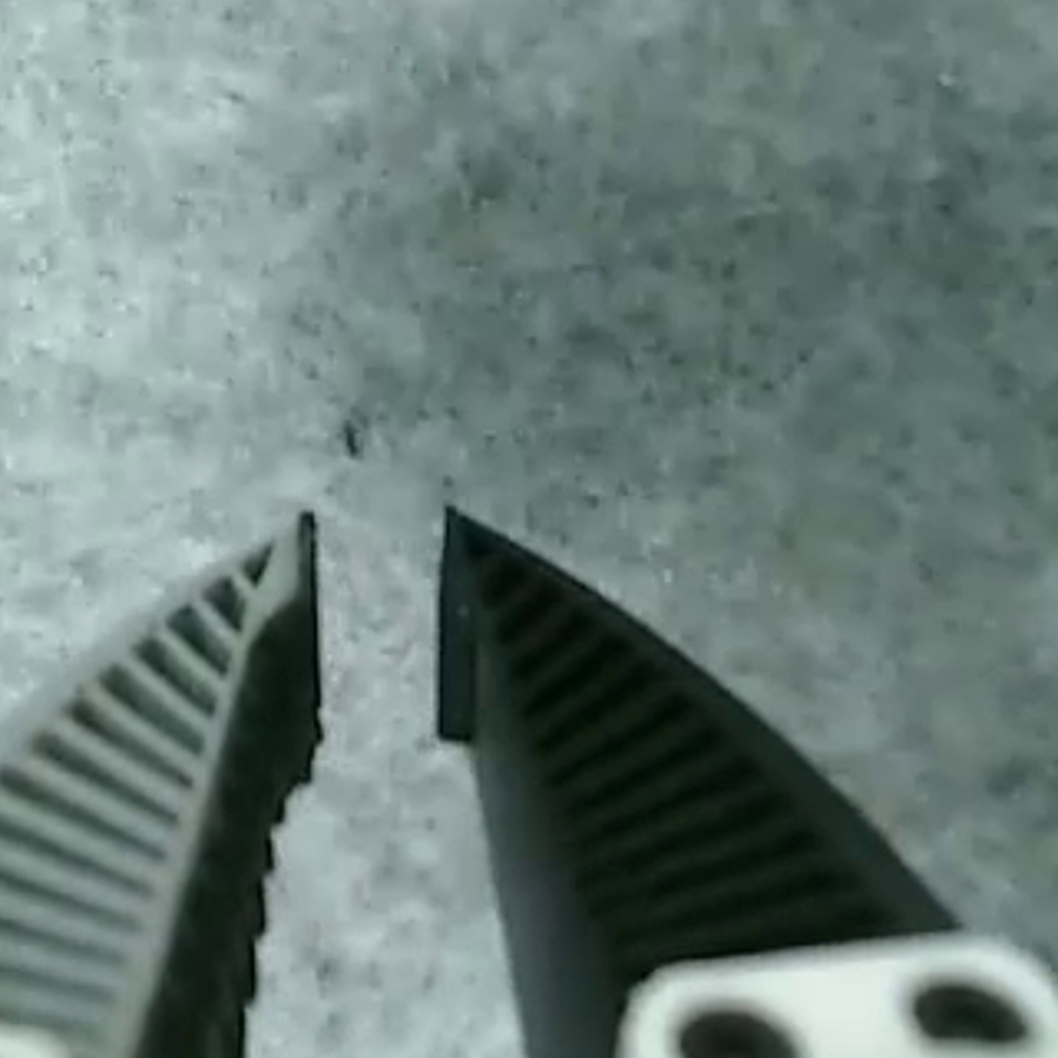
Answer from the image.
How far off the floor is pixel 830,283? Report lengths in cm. 0.0
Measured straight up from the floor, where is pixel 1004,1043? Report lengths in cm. 7.7
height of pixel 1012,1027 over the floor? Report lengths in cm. 7.7
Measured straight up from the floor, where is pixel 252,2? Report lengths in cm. 0.0
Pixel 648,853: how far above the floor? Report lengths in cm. 6.4
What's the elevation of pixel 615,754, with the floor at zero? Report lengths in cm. 5.6
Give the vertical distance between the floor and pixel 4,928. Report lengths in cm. 7.4
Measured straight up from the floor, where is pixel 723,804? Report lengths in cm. 6.1
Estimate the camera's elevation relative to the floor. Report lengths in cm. 15.1
